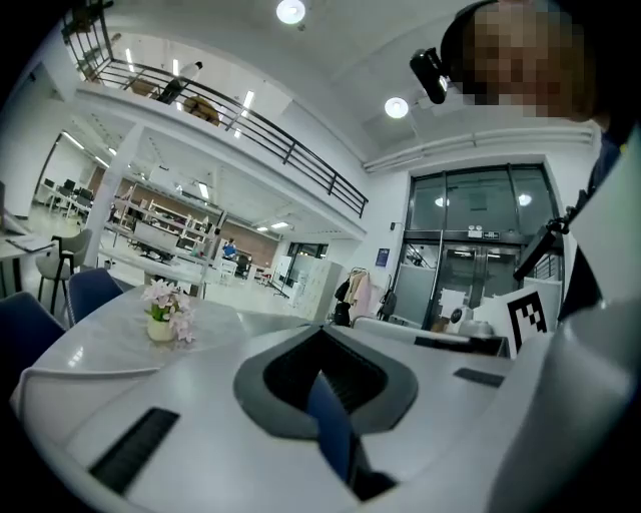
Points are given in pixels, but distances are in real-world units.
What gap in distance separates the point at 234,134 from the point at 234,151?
0.597 meters

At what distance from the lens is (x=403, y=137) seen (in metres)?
3.407

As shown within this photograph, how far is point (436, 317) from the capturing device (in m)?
2.415

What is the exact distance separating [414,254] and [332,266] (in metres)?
2.119

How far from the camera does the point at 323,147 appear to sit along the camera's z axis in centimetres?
341.3

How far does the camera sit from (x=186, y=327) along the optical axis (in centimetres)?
39.5

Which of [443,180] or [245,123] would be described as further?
[443,180]

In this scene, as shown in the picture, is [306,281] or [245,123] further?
[306,281]

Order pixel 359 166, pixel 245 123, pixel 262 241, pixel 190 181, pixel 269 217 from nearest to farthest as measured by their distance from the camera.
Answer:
pixel 245 123
pixel 190 181
pixel 359 166
pixel 269 217
pixel 262 241

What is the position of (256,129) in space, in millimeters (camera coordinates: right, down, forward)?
(-1243, -2462, 2389)

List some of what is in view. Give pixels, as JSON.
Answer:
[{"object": "flowers", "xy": [165, 309]}]

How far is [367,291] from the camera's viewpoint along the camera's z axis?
3152 mm

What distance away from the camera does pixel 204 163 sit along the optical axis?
2.527 meters

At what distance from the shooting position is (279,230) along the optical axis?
18.760 feet

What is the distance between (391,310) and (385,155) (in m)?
4.344

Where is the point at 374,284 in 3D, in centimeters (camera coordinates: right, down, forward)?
(127.3, 71.7, 338.3)

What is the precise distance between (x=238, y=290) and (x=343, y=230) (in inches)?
148.80

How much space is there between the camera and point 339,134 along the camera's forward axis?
139.24 inches
